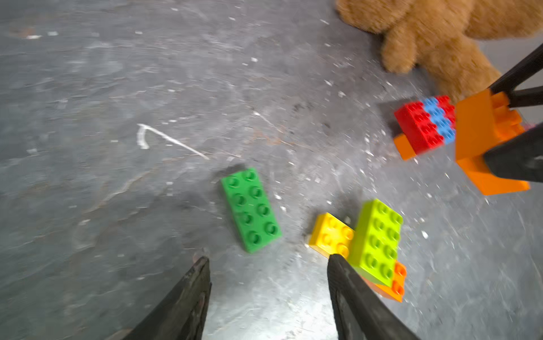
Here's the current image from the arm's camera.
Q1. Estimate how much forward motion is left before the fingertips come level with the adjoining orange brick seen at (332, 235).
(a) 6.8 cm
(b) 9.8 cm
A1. a

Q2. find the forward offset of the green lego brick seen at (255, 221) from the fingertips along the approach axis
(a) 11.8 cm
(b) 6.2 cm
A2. b

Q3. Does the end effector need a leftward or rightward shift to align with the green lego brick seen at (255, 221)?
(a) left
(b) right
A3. a

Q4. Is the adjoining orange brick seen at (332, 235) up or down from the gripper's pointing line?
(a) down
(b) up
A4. a

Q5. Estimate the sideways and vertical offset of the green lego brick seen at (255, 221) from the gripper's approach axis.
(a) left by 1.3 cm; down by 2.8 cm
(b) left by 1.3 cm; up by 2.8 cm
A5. a

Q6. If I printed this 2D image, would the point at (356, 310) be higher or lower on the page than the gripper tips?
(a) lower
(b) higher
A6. a

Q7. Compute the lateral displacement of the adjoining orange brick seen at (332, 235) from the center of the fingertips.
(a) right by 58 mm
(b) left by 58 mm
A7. a

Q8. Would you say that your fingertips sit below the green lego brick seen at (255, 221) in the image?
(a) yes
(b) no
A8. a

